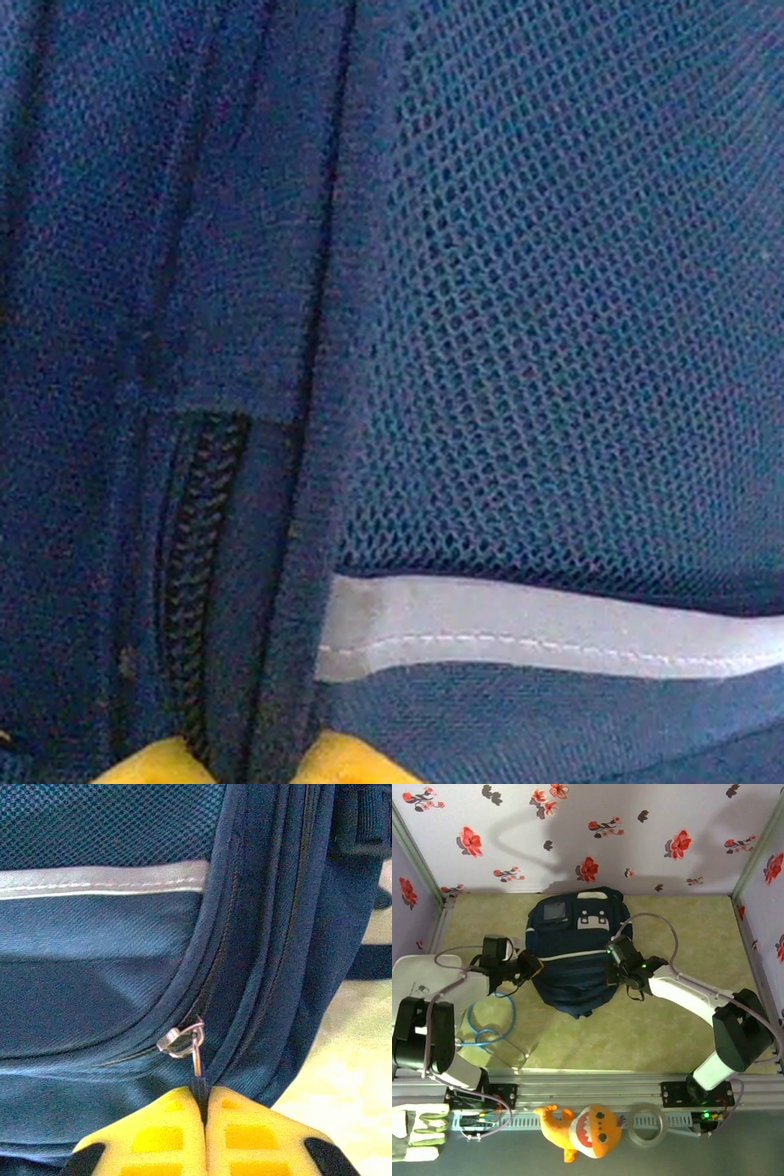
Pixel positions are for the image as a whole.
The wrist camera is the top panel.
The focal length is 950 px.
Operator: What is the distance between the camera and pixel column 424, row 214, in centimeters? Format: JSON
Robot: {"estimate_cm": 10.1}
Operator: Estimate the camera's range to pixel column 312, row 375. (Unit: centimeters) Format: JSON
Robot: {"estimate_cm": 8.5}
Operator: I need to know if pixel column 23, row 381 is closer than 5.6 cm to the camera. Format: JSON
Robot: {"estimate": false}
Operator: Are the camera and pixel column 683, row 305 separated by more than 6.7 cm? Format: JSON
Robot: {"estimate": true}
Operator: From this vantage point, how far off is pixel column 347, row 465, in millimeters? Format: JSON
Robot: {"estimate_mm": 86}
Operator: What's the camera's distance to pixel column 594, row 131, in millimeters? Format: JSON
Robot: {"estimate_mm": 121}
